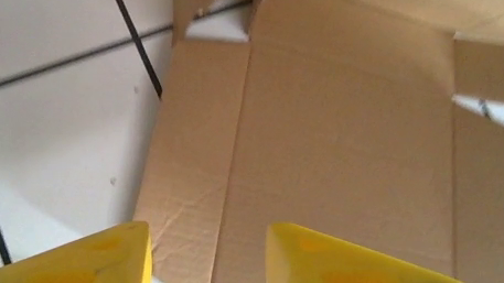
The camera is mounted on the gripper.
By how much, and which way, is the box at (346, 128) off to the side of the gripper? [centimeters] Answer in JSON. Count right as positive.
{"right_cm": 8.5}
